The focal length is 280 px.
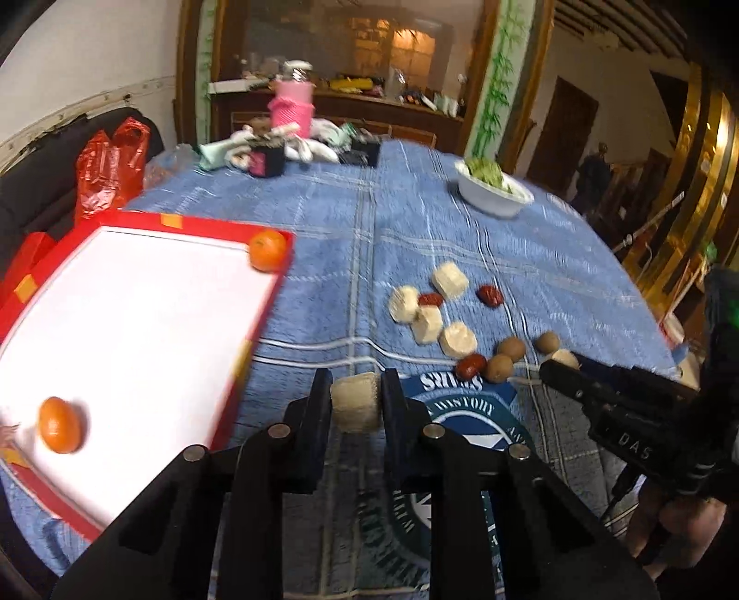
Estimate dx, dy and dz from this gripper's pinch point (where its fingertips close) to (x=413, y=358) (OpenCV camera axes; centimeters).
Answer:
(4.1, 0.5, 6.6)

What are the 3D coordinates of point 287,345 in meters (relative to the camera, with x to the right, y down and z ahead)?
(-0.047, 0.029, 0.190)

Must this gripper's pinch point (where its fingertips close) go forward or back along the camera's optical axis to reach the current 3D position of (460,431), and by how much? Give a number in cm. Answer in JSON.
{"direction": "forward", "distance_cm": 2.7}

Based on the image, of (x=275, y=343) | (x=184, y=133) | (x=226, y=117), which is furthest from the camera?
(x=184, y=133)

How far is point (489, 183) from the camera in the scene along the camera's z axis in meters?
0.392

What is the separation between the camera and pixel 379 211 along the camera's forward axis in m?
0.340

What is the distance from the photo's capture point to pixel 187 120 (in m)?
1.167

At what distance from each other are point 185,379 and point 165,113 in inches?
71.75

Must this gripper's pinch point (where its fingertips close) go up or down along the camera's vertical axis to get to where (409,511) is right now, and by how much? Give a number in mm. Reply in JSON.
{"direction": "down", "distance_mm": 72}

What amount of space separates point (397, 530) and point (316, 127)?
0.653 m

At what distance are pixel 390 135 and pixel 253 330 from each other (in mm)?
1200

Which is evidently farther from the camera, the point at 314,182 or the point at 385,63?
the point at 385,63

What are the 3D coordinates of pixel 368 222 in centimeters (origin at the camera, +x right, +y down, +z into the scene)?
(1.4, -9.2, 31.9)

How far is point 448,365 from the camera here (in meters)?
0.197

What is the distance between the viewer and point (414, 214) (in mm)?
347

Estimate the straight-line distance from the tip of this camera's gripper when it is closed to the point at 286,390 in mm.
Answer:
58

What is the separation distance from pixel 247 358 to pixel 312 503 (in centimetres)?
8.8

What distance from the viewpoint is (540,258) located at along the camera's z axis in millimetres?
347

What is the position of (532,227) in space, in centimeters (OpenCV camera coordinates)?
(31.4, -13.4, 42.7)

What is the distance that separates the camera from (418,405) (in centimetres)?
9.4

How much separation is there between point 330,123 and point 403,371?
1.863ft

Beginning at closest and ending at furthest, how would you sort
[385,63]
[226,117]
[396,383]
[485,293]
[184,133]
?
[396,383]
[485,293]
[385,63]
[226,117]
[184,133]

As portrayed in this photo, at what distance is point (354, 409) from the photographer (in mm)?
108

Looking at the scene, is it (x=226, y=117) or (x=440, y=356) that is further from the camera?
(x=226, y=117)

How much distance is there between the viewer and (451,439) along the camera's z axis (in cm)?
7.3

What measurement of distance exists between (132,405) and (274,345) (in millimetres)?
107

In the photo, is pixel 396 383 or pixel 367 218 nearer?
pixel 396 383
